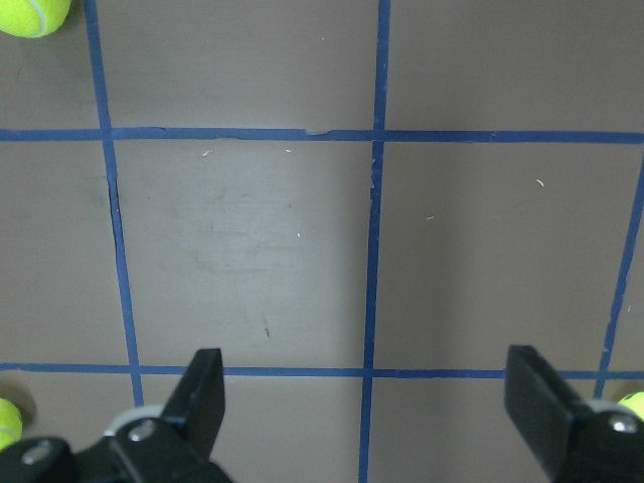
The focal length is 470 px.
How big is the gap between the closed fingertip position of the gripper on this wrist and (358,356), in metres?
0.327

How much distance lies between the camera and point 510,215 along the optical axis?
0.431 metres

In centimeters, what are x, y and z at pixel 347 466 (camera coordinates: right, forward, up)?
(1.9, 51.5, -24.8)

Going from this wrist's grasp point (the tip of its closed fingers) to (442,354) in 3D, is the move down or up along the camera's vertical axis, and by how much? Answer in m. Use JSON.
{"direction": "down", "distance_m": 0.077}

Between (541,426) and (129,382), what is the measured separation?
463mm

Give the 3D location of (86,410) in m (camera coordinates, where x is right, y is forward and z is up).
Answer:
(-0.259, 0.497, -0.180)

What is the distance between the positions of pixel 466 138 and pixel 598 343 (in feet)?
0.823

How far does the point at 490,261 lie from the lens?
0.445 m

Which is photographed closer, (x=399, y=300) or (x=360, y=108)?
(x=360, y=108)

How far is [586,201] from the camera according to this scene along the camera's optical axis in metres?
0.427

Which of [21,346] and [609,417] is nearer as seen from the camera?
[609,417]

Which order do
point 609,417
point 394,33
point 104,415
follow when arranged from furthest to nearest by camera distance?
point 104,415, point 394,33, point 609,417

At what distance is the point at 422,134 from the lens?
0.410 m

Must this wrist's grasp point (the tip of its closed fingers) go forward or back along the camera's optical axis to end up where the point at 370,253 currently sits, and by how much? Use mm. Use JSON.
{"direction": "forward", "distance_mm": 284}

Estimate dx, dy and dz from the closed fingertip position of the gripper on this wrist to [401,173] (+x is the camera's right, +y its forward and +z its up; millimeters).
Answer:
(53, 261, 98)

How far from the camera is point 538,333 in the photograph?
0.467 meters

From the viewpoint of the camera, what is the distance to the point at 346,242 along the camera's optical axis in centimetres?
44.0

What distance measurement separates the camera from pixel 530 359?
0.130 meters

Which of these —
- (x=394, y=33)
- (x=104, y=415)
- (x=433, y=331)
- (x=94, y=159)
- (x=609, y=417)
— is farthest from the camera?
(x=104, y=415)

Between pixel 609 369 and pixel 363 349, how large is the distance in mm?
252

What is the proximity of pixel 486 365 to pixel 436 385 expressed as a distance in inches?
2.16

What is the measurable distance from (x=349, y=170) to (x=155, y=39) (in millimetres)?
195

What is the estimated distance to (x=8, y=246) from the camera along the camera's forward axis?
0.444m

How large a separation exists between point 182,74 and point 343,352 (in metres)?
0.299

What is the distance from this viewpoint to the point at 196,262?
0.447 m

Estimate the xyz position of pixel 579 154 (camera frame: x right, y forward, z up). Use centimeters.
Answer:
(21.9, 41.4, 7.5)
